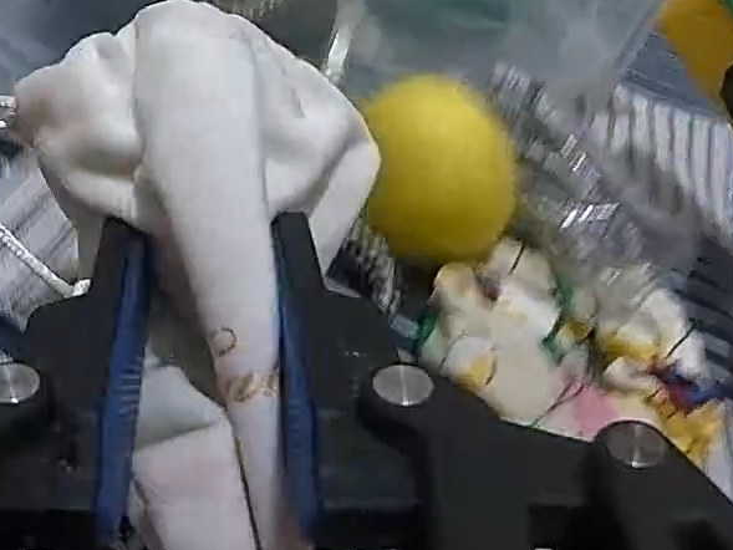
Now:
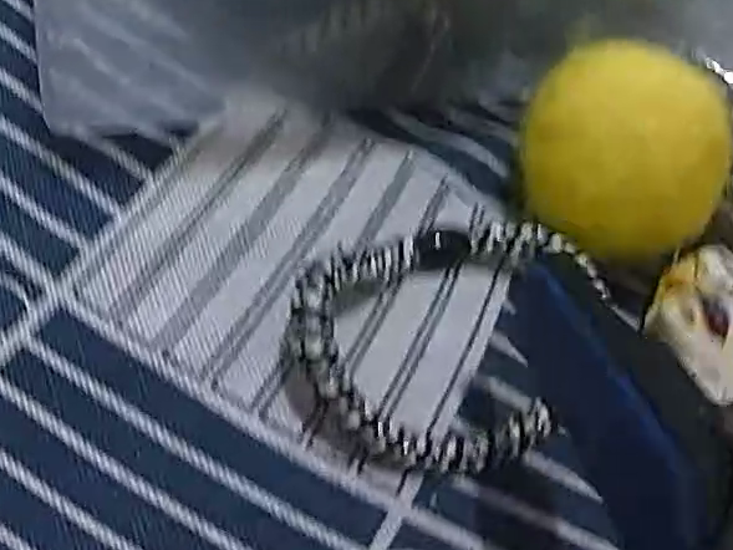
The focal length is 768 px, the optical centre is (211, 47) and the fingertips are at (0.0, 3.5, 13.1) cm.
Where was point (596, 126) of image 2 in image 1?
[389, 140]
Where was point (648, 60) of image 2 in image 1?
[435, 85]
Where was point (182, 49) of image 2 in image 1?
[36, 62]
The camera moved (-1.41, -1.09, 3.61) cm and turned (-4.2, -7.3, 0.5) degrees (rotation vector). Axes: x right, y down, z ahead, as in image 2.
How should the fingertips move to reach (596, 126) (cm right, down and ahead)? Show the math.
Same point in image 1: (389, 140)
Lens distortion: too large to triangulate
Depth ≈ 14.0 cm
Right of the camera ≈ 7.7 cm
Down from the camera ≈ 1.6 cm
From the fingertips = (right, down, depth) - fingertips = (7.7, 1.6, 14.0) - (0.0, 3.5, 13.1) = (7.7, -1.9, 0.9) cm
If I closed now, would that point be between the fingertips? no
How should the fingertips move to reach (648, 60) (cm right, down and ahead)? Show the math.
Same point in image 1: (435, 85)
Lens distortion: too large to triangulate
Depth ≈ 14.4 cm
Right of the camera ≈ 9.3 cm
Down from the camera ≈ 0.3 cm
From the fingertips = (right, down, depth) - fingertips = (9.3, 0.3, 14.4) - (0.0, 3.5, 13.1) = (9.3, -3.2, 1.3) cm
If I closed now, would that point be between the fingertips? no
